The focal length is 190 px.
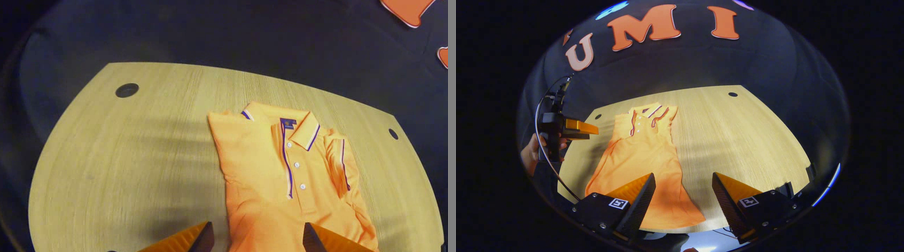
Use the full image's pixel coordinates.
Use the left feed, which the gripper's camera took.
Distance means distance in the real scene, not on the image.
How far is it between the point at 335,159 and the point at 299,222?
16.1 cm

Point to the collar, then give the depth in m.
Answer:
[289, 123], 0.372 m

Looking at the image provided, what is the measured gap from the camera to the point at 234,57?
0.456 metres

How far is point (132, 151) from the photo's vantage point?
28.3 centimetres

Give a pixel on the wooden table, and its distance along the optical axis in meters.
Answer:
(122, 170), 0.257 meters

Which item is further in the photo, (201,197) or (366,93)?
(366,93)

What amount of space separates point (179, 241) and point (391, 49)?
0.636 meters

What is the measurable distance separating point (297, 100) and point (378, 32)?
12.88 inches

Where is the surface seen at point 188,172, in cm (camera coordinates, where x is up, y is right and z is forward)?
(-8.0, -5.6, 27.2)

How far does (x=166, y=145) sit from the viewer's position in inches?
11.82

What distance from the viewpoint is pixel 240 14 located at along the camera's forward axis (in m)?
0.348

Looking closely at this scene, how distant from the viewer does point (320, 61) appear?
1.400ft

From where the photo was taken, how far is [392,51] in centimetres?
31.2

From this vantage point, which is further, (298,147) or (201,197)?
(298,147)

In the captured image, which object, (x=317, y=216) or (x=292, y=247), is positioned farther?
(x=317, y=216)

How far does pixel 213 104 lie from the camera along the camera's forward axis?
38.8 centimetres

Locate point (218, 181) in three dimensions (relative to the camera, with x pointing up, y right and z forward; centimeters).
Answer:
(-9.4, -1.1, 26.9)

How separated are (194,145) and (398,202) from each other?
19.90 inches

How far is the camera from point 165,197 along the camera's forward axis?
239mm
